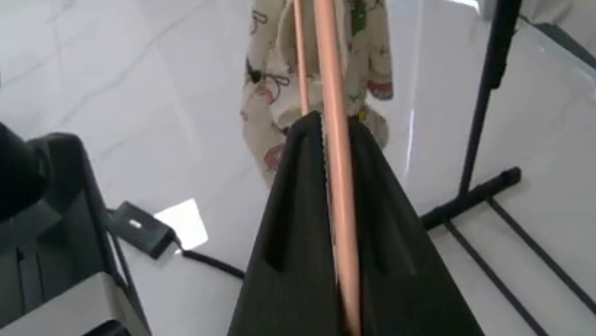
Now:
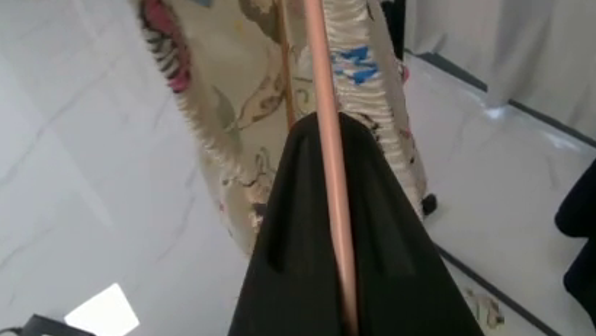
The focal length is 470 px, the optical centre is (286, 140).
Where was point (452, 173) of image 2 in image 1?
[544, 152]
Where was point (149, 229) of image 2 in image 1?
[234, 148]
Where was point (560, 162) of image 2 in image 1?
out of view
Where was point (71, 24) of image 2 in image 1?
out of view
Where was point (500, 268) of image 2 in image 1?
[574, 254]
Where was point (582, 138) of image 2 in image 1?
out of view
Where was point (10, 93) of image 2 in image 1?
[129, 5]
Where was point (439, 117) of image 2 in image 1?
[544, 92]
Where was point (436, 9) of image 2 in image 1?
out of view
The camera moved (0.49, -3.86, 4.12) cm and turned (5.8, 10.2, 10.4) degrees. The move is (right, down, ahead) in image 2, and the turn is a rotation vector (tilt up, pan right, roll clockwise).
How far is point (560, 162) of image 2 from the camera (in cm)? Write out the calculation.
Match in image 1: out of view, so can't triangulate
Depth ≈ 140.8 cm
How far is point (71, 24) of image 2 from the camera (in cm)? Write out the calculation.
Match in image 1: out of view, so can't triangulate
Depth ≈ 243.1 cm
